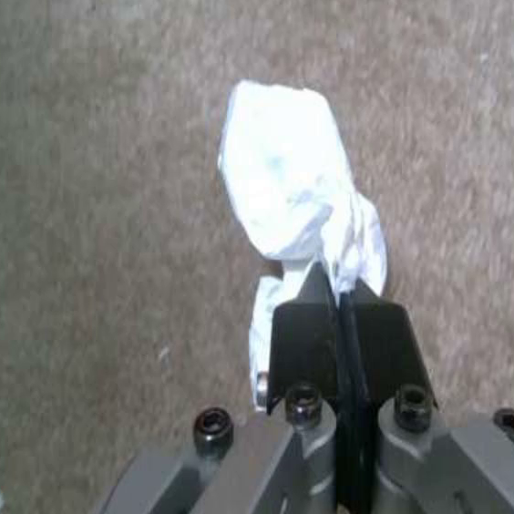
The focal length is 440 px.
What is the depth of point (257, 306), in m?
0.15
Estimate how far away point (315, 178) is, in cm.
14.7
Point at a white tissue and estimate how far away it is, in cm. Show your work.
Location: (303, 214)
Edge pixels: (250, 238), (378, 219)
Span in pixels = sqrt((378 - 250)**2 + (238 - 219)**2) = 129 px
Actual span ~ 4.3 cm
Distance from the camera = focal length * actual span / span in pixels = 440 * 4.3 / 129 = 14.7 cm
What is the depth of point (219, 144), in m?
0.18
